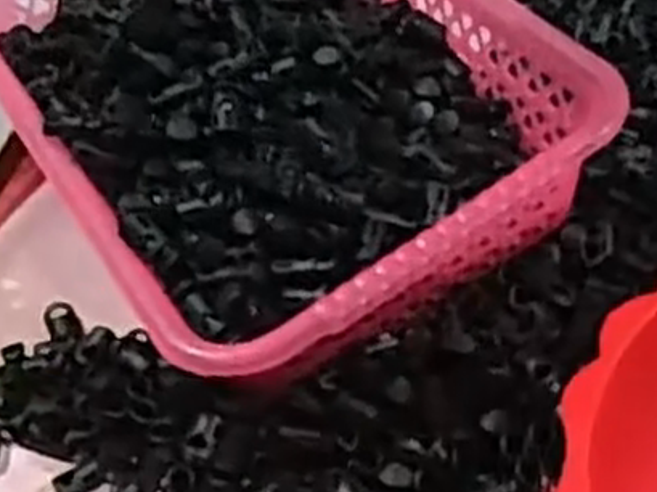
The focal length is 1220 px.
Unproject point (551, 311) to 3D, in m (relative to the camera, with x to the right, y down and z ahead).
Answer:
(0.092, 0.027, 0.504)

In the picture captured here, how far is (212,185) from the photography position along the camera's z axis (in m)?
0.494

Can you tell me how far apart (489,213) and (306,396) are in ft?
0.334

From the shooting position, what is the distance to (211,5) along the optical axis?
0.546 m

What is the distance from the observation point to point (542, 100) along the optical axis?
53.4cm

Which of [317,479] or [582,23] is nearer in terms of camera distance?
[317,479]

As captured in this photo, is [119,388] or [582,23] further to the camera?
[582,23]

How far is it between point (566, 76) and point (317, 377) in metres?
0.166

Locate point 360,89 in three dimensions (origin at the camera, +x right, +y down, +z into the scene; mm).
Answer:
(14, -70, 540)

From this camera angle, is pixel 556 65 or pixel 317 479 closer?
pixel 317 479

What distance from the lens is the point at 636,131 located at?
22.18 inches

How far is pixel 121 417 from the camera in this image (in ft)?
1.614

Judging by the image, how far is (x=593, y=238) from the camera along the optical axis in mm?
529

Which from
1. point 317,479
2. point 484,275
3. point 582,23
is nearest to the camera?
point 317,479

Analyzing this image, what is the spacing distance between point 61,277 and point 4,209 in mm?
60

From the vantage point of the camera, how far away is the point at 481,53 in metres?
0.562

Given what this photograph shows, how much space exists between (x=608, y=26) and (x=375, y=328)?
0.722 ft

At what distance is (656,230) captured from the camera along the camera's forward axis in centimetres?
53.5

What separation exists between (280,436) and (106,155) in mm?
141

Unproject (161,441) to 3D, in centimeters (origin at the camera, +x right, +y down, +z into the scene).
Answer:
(-6.6, 7.7, 48.1)

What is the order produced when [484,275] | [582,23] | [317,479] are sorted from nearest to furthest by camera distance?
[317,479]
[484,275]
[582,23]

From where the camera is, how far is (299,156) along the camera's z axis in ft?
1.643

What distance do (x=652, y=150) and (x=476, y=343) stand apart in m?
0.138
